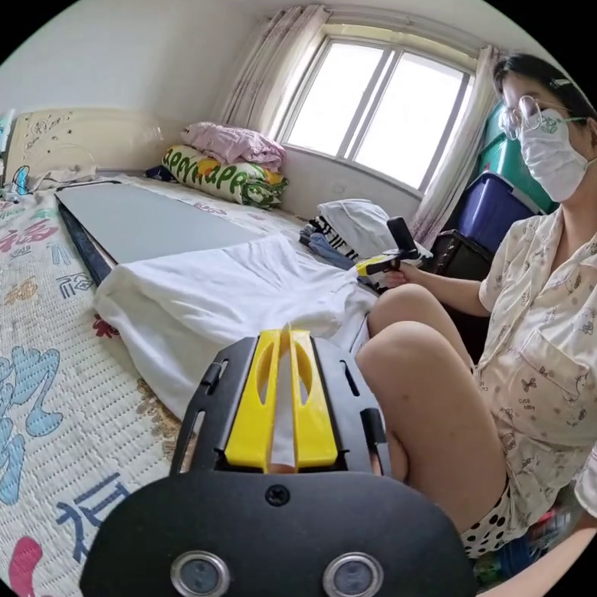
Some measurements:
how about the surface at (334, 219), is it farther than 200 cm from the camera
Write 1 for yes and 0 for no.
Answer: 0
depth of the surface at (300, 169)
A rough figure will do.
Answer: 208 cm
Looking at this photo, what's the depth of the surface at (306, 438)? A rough figure will do.
Answer: 6 cm
